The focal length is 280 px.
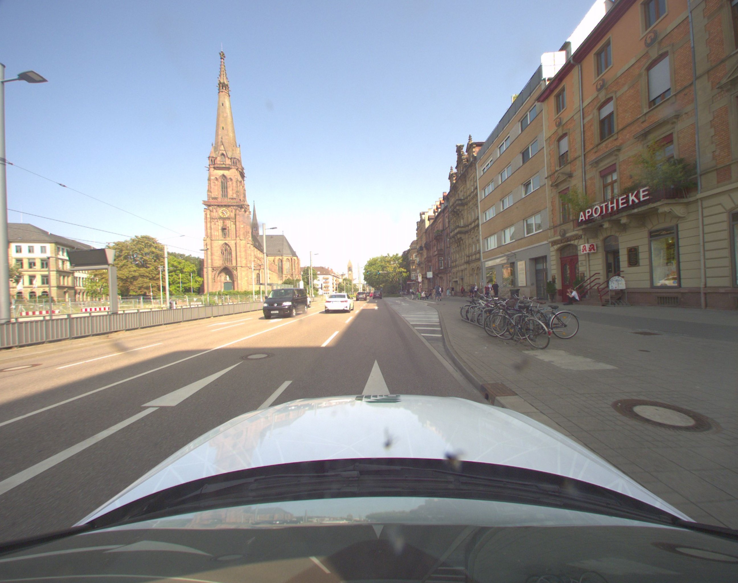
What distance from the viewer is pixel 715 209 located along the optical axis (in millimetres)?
10521

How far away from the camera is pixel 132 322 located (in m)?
12.6

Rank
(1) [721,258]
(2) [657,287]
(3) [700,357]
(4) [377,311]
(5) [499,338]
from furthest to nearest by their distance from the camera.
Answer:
(4) [377,311], (2) [657,287], (1) [721,258], (5) [499,338], (3) [700,357]

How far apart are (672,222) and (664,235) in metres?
0.57

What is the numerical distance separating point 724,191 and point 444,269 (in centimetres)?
4158

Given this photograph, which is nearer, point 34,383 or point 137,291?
point 34,383

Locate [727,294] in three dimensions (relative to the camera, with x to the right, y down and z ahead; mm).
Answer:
(13177, 183, 10306)

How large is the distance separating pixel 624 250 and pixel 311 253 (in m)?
41.9

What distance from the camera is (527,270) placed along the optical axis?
24056mm

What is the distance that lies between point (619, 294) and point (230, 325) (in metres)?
20.8

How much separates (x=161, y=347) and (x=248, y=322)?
714cm

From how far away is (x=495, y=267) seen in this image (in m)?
30.2

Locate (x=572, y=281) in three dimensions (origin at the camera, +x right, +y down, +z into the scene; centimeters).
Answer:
(1356, -57, 1889)

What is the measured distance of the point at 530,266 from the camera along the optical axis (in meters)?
23.7

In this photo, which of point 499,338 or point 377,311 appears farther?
point 377,311

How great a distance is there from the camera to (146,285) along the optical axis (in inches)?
2707

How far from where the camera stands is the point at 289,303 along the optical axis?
17.7 m

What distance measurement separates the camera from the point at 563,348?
6.12 m

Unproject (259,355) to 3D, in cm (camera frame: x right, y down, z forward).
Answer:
(-278, 157, 669)

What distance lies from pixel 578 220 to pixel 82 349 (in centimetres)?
2395

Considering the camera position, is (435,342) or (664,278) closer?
(435,342)

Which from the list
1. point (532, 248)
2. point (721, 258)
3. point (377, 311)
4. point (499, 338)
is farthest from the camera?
point (532, 248)

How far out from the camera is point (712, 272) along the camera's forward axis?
10700mm
